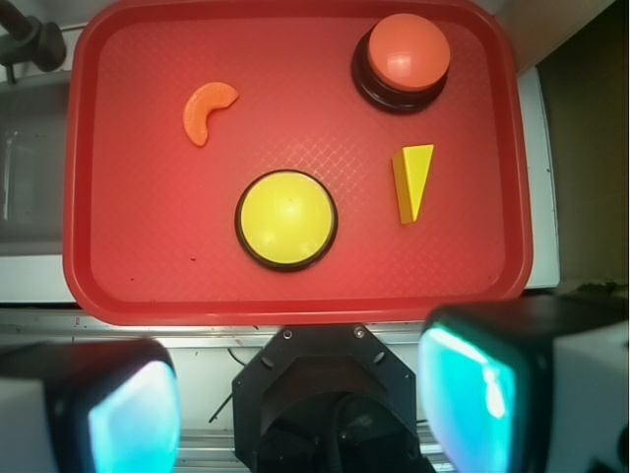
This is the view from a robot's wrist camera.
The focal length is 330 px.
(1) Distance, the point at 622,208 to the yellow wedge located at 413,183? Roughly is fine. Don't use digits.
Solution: one hundred seventy-two millimetres
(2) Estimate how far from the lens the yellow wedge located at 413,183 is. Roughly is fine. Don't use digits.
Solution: two hundred fifty-seven millimetres
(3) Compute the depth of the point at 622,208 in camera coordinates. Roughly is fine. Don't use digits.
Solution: two hundred thirty-four millimetres
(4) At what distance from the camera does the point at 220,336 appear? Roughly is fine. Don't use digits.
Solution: two hundred eighty-seven millimetres
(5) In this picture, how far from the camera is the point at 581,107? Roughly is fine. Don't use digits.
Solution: two hundred sixty-six millimetres
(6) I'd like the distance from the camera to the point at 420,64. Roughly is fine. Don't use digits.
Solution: two hundred sixty-two millimetres
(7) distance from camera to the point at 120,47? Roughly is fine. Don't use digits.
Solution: two hundred ninety-five millimetres
